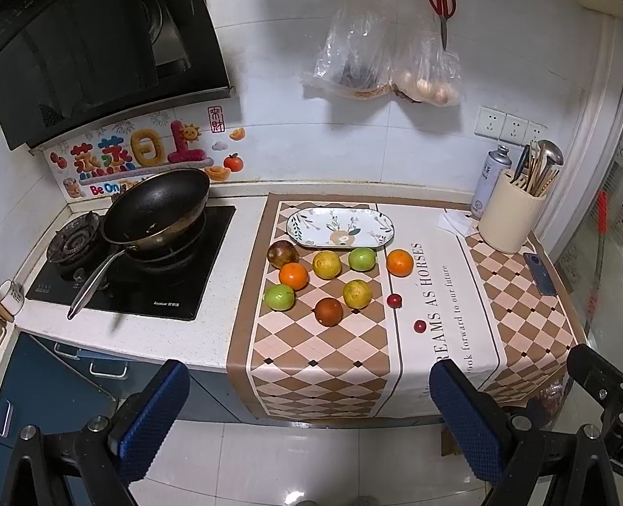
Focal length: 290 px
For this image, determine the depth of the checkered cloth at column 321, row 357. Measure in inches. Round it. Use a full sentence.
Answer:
The checkered cloth at column 321, row 357 lies at roughly 20 inches from the camera.
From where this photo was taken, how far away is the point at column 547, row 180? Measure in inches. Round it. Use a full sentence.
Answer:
The camera is separated from the point at column 547, row 180 by 22 inches.
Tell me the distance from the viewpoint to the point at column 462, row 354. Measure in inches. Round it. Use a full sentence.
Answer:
The range from the camera to the point at column 462, row 354 is 20 inches.
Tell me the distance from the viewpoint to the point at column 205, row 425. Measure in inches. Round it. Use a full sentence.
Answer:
Measured from the camera, the point at column 205, row 425 is 42 inches away.
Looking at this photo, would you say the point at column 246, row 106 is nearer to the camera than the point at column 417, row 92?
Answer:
no
